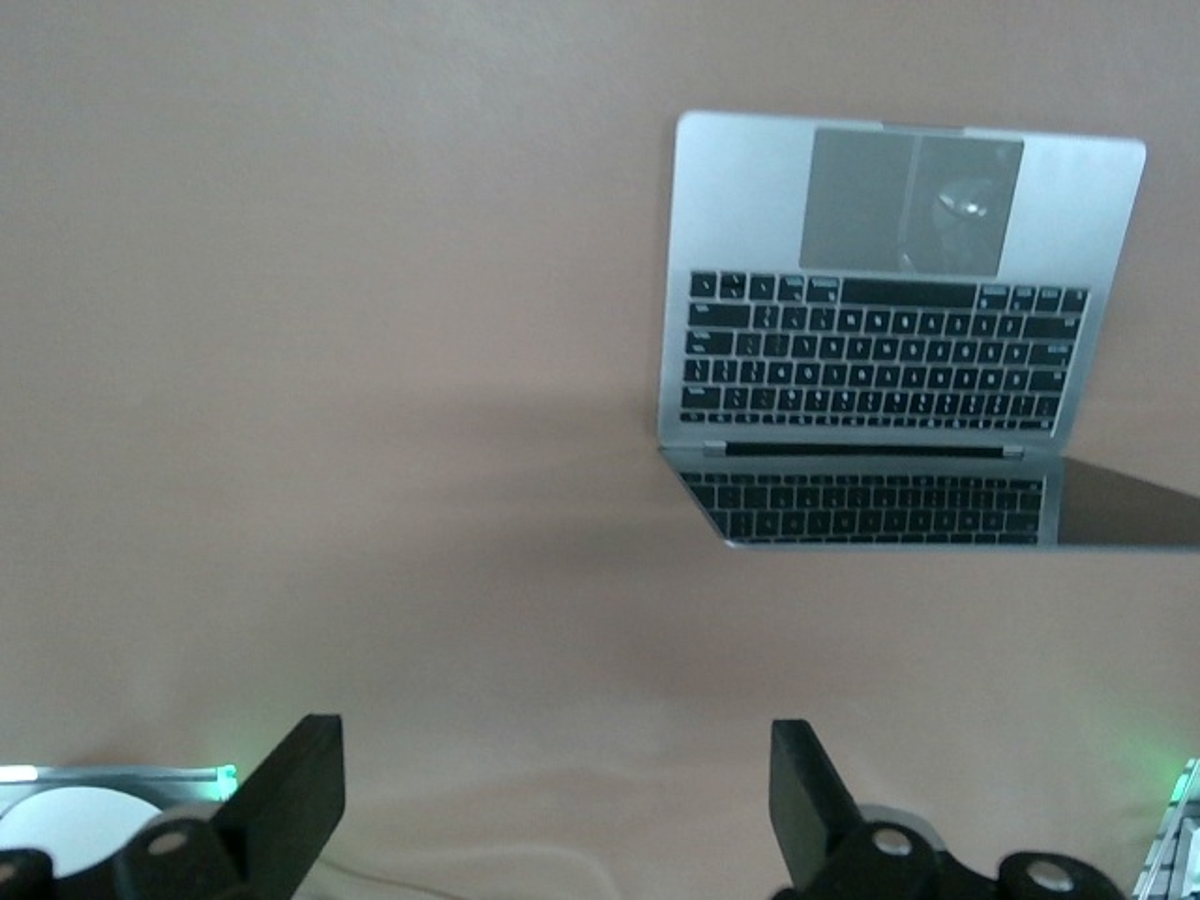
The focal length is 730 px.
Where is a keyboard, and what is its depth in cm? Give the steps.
Location: (790, 347)
Opposite edges: (686, 346), (1070, 362)
Size in pixels = sqrt((1070 - 686)^2 + (362 - 346)^2) = 384 px
Real size ≈ 27.1 cm
Distance = focal length * real size / size in pixels = 730 * 27.1 / 384 = 51.5 cm
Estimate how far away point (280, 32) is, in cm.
40.1
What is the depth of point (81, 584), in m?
0.501
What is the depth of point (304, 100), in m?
0.413
